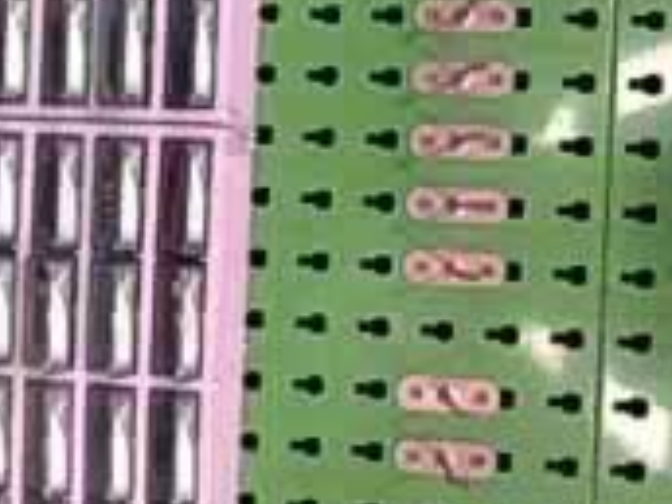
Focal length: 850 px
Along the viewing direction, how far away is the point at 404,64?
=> Looking through the camera, the point at 404,64 is about 672 millimetres away.
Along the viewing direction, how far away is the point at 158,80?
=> Looking through the camera, the point at 158,80 is about 525 millimetres away.
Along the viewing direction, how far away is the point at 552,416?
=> Looking through the camera, the point at 552,416 is about 685 millimetres away.
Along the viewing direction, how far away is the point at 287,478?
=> Looking through the camera, the point at 287,478 is about 692 millimetres away.
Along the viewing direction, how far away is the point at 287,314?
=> Looking through the camera, the point at 287,314 is about 685 millimetres away.
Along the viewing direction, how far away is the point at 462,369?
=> Looking through the camera, the point at 462,369 is about 685 millimetres away.
